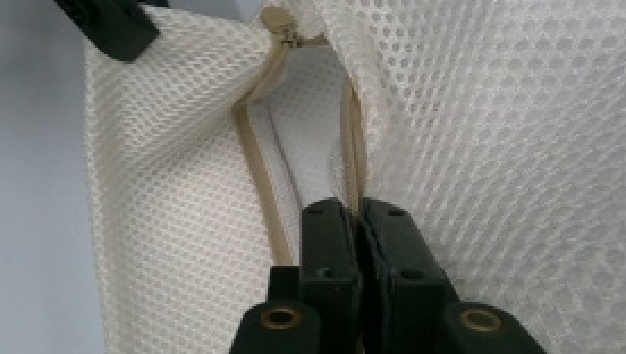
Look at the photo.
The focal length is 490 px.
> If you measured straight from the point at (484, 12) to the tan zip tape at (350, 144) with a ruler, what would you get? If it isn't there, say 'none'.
6.1 cm
